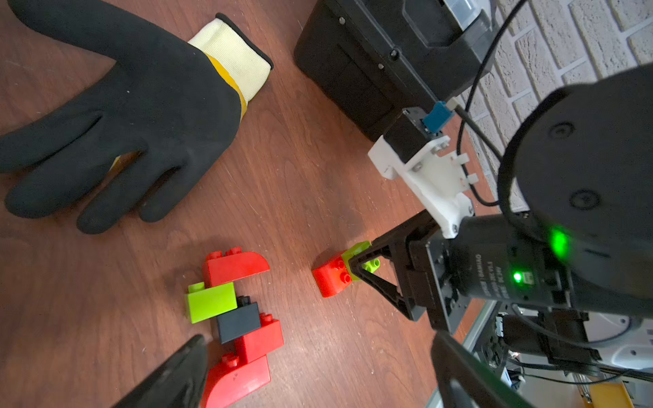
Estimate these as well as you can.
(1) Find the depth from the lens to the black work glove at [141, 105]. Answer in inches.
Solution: 7.5 in.
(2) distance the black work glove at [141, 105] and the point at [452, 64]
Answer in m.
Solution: 0.310 m.
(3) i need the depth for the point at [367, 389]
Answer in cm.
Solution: 26.2 cm.
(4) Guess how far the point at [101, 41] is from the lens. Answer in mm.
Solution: 158 mm.
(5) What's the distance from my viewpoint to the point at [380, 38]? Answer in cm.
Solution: 25.2 cm.
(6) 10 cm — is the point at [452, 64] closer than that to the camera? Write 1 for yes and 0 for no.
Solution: 0
